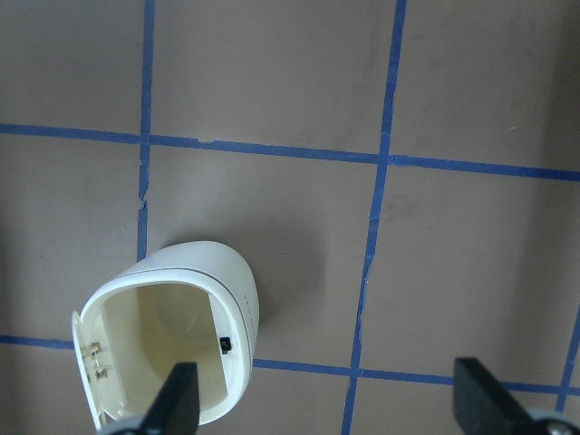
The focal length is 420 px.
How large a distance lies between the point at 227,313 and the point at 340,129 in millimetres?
216

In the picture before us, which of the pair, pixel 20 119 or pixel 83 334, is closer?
pixel 83 334

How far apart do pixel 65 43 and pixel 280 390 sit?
430 millimetres

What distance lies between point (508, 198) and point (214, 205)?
30.5 cm

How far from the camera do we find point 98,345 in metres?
0.33

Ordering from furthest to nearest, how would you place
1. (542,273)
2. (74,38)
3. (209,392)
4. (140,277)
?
(542,273) > (74,38) > (209,392) > (140,277)

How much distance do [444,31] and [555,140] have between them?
0.16m

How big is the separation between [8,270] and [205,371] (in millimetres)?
248

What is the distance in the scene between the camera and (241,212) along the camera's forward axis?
441 mm

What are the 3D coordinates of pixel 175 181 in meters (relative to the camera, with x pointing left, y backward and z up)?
(0.125, -0.436, 0.034)

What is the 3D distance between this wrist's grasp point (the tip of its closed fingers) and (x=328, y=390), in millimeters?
348

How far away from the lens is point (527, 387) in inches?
18.52

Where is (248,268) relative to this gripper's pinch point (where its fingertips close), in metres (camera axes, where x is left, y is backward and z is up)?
(0.058, -0.267, 0.005)

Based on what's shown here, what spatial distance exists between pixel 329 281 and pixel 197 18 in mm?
297

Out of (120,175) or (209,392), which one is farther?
(120,175)

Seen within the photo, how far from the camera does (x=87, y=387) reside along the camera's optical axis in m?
0.31

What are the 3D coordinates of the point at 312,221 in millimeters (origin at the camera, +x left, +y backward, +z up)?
(-18, -441, -7)

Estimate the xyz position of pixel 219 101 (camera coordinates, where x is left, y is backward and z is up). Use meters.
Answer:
(0.076, -0.420, 0.113)

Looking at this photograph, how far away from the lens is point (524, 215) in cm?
43.4

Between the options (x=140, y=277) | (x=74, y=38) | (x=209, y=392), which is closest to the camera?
(x=140, y=277)

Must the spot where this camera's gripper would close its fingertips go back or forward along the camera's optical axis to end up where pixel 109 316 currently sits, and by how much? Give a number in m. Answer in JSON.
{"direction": "forward", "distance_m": 0.187}

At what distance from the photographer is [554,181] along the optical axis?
0.43 m

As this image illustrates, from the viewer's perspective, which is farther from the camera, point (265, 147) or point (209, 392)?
point (265, 147)

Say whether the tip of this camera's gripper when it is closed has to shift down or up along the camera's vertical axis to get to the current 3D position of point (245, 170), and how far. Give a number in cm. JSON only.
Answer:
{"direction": "up", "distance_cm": 10.5}

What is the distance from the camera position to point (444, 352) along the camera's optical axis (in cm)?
46.5

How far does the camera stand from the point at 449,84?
0.41 m

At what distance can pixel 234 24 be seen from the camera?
405 mm
